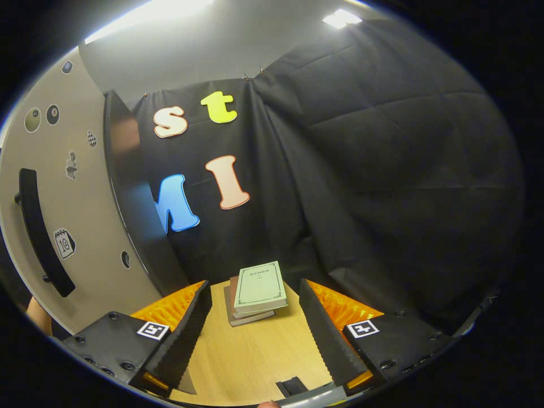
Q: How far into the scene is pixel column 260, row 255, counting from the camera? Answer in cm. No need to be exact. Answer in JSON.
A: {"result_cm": 88}
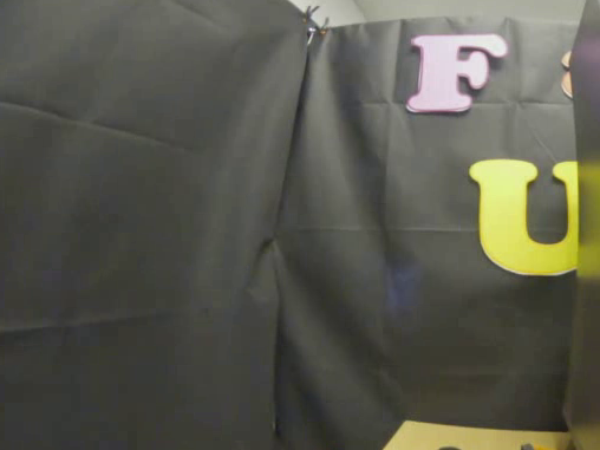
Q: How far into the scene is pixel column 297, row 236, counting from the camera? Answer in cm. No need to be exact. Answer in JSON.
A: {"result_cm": 102}
